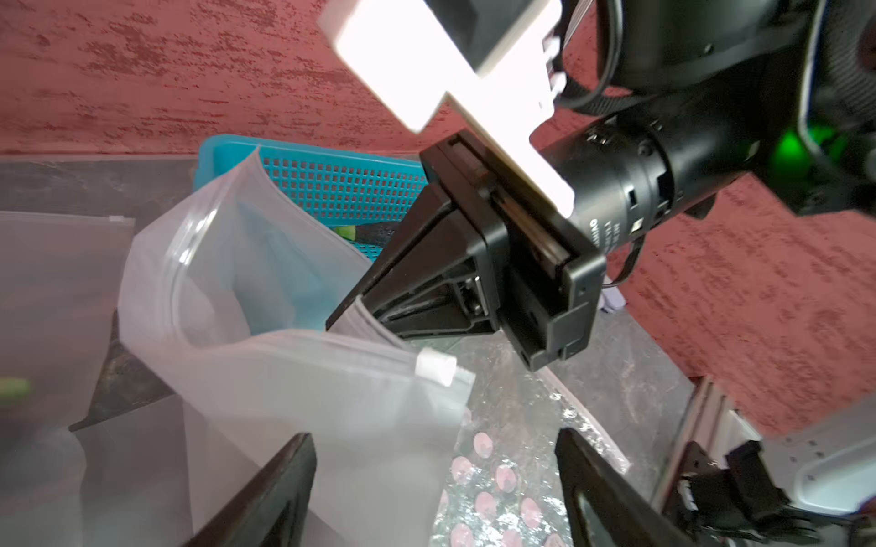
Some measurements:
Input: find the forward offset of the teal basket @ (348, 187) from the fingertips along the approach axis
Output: 38.7 cm.
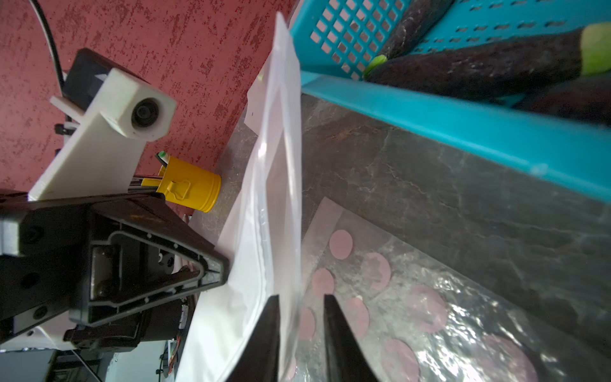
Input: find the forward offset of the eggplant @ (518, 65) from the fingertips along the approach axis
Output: 8.5 cm.
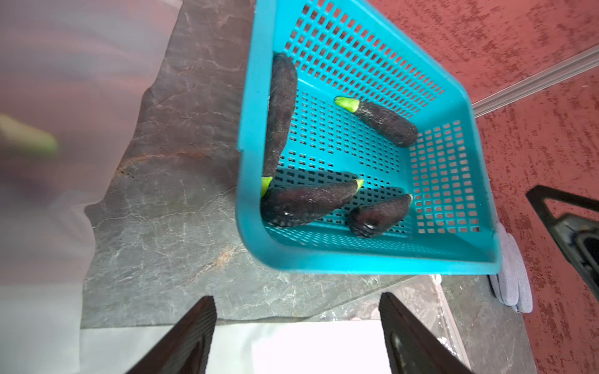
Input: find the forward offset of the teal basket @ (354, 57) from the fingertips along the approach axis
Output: 25.7 cm.
